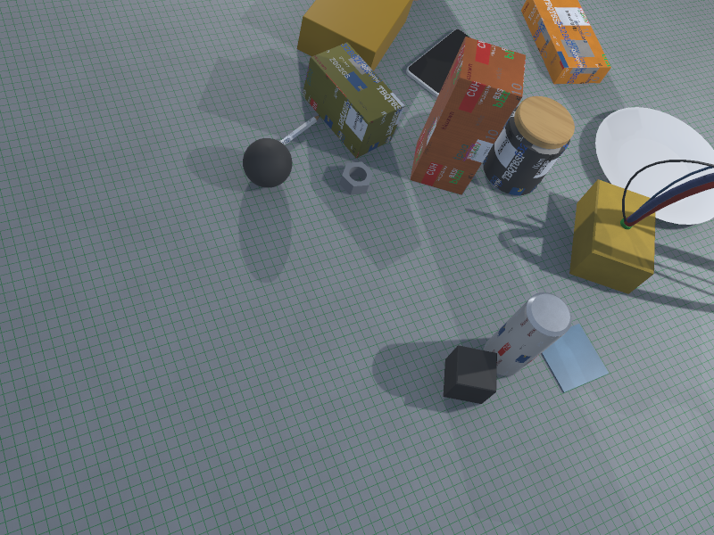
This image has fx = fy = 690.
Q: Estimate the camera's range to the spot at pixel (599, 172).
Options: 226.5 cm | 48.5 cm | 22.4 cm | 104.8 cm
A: 104.8 cm
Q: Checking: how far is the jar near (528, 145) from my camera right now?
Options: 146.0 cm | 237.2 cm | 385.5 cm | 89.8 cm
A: 89.8 cm
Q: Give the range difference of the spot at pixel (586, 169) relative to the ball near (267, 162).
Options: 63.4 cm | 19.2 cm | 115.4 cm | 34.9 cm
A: 19.2 cm
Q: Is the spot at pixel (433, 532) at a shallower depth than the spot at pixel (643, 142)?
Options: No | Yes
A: Yes
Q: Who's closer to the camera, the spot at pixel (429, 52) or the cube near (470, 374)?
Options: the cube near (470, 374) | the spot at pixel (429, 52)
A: the cube near (470, 374)
